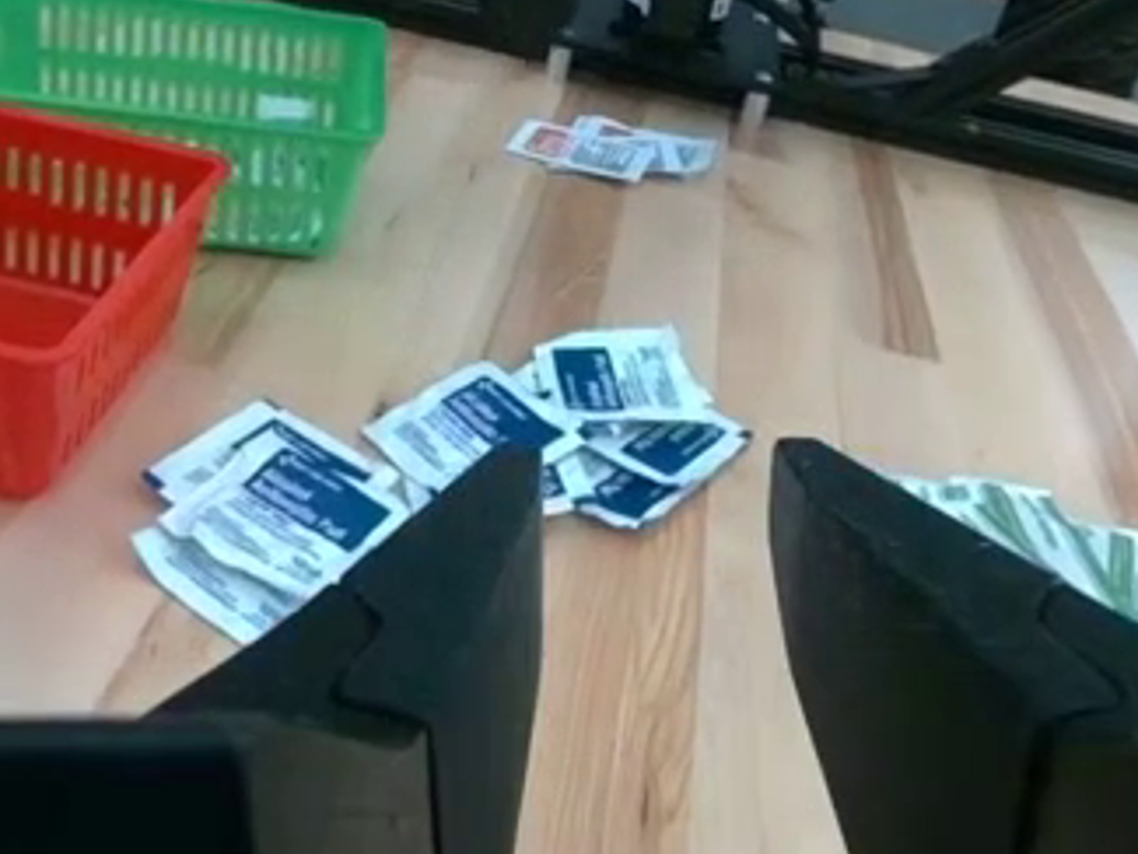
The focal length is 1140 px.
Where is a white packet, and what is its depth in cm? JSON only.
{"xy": [470, 414], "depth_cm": 34.5}
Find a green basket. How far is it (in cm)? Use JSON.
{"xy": [239, 78], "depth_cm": 46.9}
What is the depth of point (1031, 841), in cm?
6.0
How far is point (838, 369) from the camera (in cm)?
41.8
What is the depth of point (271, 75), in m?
0.470
